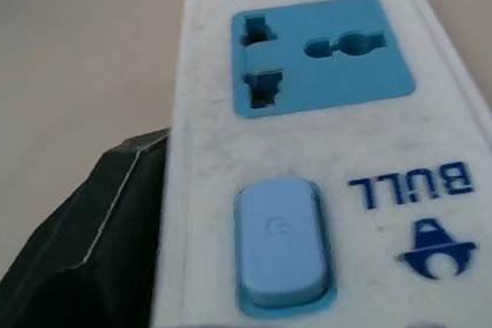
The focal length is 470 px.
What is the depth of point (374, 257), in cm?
6.4
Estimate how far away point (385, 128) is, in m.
0.08
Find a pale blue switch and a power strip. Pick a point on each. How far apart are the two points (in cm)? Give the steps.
Pale blue switch: at (282, 263), depth ≈ 6.2 cm
Power strip: at (353, 202), depth ≈ 6.9 cm
Gap in the image plane ≈ 1.2 cm
Depth gap = 6.9 − 6.2 = 0.7 cm
Straight-line distance = √(gap in the image plane² + depth gap²) = √(1.2² + 0.7²) = 1.4 cm
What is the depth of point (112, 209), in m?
0.06
